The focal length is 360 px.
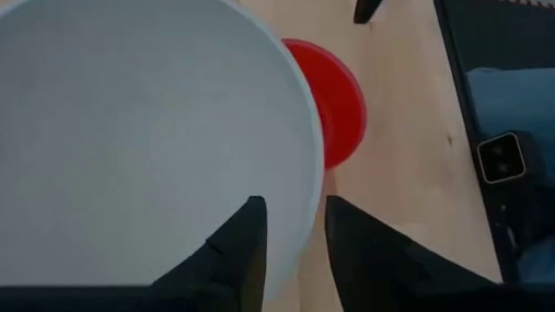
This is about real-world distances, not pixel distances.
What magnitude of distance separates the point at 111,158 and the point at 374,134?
10.01 inches

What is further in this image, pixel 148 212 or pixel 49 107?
pixel 148 212

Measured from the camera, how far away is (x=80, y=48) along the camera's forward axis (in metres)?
0.166

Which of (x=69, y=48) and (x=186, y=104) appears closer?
(x=69, y=48)

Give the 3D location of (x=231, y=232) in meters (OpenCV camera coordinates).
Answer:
(-0.010, 0.017, 0.078)

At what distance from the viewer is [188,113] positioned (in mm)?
201

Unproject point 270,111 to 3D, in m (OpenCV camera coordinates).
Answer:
(-0.003, -0.021, 0.169)

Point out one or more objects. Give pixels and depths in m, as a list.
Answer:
- white bowl (102, 124): 0.191 m

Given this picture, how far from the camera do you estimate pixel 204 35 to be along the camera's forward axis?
171 mm

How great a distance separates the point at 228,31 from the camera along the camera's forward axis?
0.165m

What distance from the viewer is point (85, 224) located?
17.8 cm

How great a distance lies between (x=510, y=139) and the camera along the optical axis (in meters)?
0.343

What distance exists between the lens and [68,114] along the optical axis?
17.8 centimetres

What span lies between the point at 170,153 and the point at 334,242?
0.453 feet

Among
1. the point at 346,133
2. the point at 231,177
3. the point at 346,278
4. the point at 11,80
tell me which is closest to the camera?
the point at 346,278

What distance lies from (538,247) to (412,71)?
0.804 feet

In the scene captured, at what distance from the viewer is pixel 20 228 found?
6.08 inches
